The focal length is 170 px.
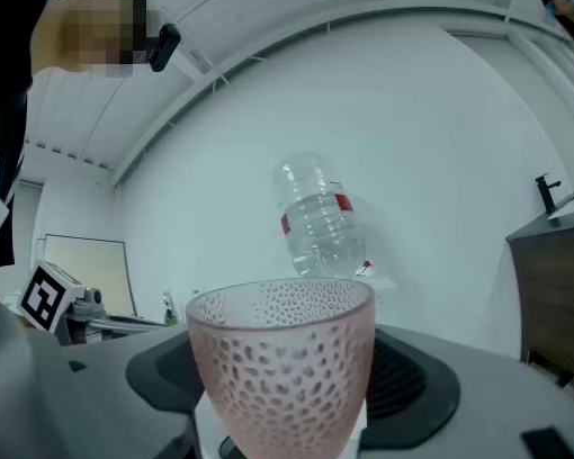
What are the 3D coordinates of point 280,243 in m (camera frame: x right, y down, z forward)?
(-0.027, 0.062, 0.749)

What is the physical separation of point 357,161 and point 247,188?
535 mm

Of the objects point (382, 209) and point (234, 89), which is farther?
point (234, 89)

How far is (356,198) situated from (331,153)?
0.239m

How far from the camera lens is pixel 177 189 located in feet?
3.215

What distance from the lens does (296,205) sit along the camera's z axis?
0.515m

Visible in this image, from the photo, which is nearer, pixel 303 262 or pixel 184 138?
pixel 303 262

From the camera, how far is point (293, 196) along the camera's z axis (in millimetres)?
524

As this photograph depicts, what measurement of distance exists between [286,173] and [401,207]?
49.8cm

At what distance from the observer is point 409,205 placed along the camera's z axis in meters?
0.628

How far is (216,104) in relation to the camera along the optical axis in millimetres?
964

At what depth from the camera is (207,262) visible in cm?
85.4

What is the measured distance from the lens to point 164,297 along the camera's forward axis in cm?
91.3

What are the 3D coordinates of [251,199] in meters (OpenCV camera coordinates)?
(-0.172, -0.146, 0.811)

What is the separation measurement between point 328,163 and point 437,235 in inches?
21.51

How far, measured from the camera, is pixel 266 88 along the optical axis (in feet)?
2.846

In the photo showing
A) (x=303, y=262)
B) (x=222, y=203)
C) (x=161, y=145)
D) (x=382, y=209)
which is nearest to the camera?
(x=303, y=262)
